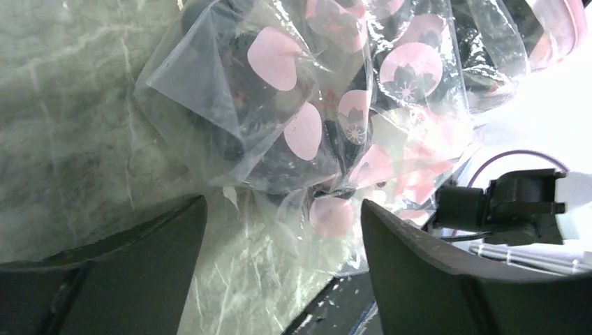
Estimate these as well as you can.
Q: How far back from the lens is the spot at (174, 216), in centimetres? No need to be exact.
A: Approximately 11 cm.
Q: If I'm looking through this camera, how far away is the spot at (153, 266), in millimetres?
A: Approximately 96 mm.
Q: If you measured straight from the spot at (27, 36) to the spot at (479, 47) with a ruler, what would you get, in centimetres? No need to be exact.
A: Approximately 20 cm.
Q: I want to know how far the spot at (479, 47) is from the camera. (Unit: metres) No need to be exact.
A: Approximately 0.16 m.
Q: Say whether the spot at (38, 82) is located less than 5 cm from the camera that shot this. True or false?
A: False.
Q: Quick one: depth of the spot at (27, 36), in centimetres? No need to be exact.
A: Approximately 10 cm.
